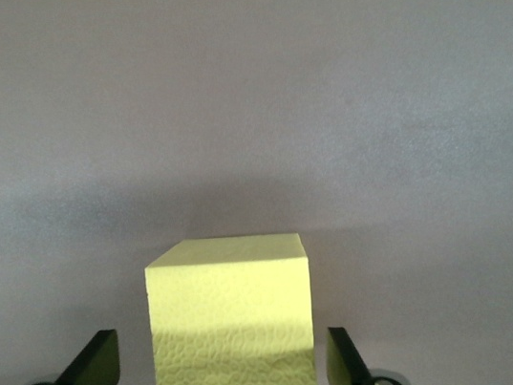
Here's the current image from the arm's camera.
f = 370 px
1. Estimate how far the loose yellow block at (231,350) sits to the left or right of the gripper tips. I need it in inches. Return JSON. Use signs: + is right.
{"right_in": 0.2}
